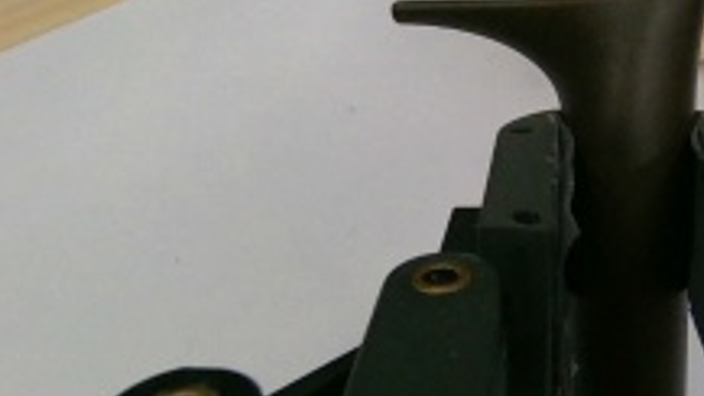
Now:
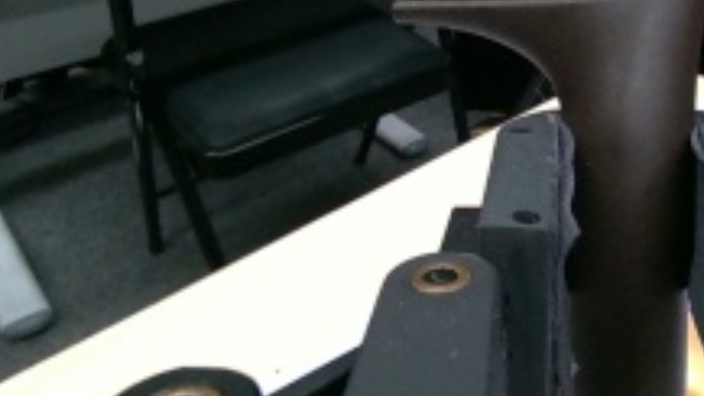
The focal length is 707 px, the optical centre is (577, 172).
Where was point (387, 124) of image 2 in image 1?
out of view
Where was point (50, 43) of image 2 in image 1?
out of view
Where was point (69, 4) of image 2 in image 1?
out of view
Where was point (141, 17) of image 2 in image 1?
out of view
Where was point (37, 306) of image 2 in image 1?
hidden
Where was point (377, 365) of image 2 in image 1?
on the gripper
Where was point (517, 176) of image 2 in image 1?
on the gripper
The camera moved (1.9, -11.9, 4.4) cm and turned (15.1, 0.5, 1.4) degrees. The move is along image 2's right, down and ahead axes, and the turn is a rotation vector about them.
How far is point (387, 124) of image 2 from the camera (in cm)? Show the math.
Same point in image 1: out of view, so can't triangulate
Depth ≈ 157.6 cm
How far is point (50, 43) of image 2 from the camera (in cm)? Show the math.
Same point in image 1: out of view, so can't triangulate
Depth ≈ 129.4 cm
